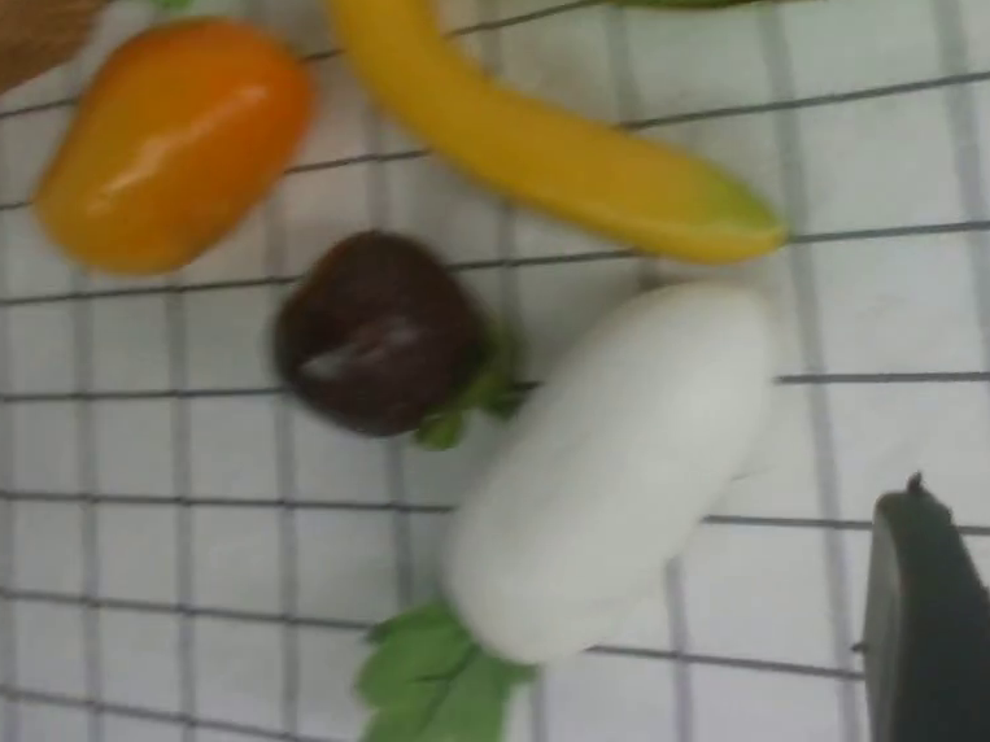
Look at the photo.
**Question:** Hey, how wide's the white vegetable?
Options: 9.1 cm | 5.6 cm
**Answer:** 5.6 cm

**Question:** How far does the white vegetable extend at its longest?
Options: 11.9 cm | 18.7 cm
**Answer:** 11.9 cm

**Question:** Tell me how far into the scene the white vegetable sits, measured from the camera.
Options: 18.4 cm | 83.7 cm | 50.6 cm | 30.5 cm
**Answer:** 30.5 cm

